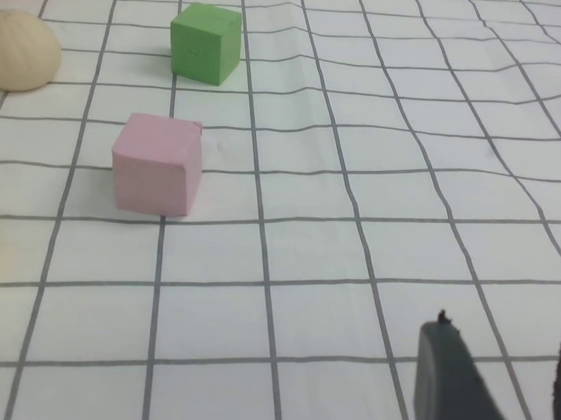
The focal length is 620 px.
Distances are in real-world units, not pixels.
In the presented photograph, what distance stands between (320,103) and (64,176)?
0.514 feet

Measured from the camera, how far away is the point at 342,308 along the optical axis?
267 millimetres

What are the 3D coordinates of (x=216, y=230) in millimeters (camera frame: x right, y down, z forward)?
(-31, 10, 296)

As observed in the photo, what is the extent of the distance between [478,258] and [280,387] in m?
0.116

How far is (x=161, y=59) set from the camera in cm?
40.7

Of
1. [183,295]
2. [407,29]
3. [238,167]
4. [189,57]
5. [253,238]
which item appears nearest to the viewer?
[183,295]

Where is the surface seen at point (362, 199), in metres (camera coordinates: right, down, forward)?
(0.042, -0.005, 0.318)

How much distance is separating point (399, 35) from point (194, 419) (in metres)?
0.322

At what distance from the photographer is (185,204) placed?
294mm

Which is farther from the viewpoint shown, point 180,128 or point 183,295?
point 180,128

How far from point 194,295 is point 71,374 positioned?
5.9cm

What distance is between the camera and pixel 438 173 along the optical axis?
1.103 ft

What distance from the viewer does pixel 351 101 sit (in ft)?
1.258

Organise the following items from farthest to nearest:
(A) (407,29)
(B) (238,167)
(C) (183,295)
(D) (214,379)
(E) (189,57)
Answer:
(A) (407,29), (E) (189,57), (B) (238,167), (C) (183,295), (D) (214,379)

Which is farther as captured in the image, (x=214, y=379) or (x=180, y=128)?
(x=180, y=128)

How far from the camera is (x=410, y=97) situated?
1.277ft

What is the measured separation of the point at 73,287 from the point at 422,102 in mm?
236

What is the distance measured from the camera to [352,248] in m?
0.292

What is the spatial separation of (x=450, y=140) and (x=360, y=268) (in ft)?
0.385

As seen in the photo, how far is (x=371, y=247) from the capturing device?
0.964 ft

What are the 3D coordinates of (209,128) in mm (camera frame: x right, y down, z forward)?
(-40, -47, 355)

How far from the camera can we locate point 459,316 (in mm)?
266

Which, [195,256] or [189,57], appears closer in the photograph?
[195,256]
